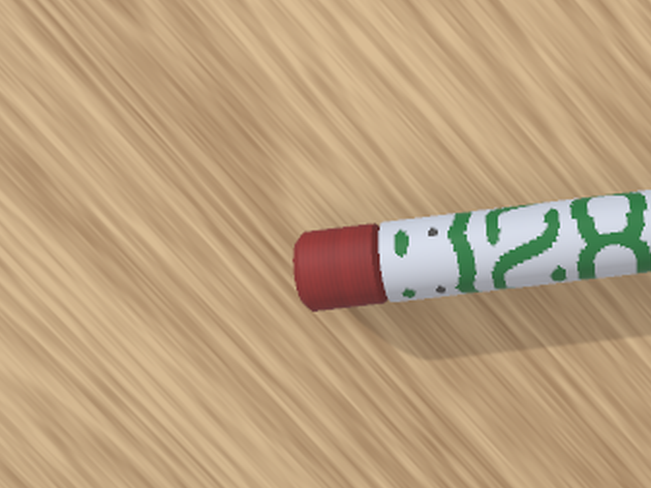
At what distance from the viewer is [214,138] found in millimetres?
146

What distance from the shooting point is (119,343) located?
0.506 feet

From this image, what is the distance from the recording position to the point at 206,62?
0.144 metres

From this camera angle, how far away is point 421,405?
14.7 cm

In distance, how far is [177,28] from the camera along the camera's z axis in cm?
14.4

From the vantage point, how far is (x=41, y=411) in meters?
0.158

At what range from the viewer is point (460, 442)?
147mm

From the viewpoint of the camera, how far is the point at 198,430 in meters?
0.154

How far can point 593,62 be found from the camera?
13.4cm
